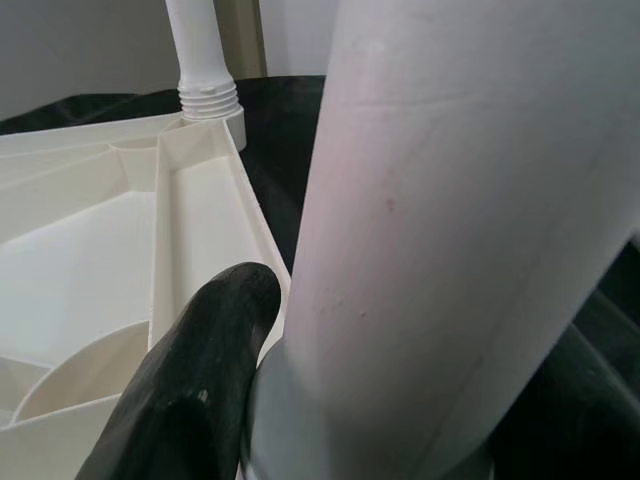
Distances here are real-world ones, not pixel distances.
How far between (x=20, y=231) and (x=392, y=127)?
0.303 meters

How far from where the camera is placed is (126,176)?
0.993ft

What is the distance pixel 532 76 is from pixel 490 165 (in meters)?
0.010

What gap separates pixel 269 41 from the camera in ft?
1.673

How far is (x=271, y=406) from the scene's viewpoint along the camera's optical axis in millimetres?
64

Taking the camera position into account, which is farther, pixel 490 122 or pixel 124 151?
pixel 124 151

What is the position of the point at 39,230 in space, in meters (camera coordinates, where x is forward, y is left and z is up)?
(0.262, 0.184, 0.003)

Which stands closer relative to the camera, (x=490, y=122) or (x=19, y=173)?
(x=490, y=122)

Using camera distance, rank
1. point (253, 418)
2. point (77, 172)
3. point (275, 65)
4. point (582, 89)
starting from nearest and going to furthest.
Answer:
1. point (582, 89)
2. point (253, 418)
3. point (77, 172)
4. point (275, 65)

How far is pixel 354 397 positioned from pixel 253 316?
0.025 meters

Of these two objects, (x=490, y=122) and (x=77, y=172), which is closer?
(x=490, y=122)

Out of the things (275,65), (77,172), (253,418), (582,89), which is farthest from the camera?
(275,65)

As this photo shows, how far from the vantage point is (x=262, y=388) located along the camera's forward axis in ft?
0.219

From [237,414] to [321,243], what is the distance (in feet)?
0.102

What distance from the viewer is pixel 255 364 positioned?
0.237 ft

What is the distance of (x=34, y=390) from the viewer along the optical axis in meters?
0.120

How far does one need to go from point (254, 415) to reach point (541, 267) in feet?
0.160

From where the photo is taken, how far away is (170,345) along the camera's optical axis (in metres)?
0.062

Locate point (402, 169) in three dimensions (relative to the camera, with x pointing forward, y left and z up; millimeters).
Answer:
(49, -10, 8)

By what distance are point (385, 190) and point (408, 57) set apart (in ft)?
0.050

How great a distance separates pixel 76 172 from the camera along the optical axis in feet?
0.961

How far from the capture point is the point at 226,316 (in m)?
0.068

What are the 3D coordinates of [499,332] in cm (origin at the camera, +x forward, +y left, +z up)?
(5.7, -2.5, -1.4)
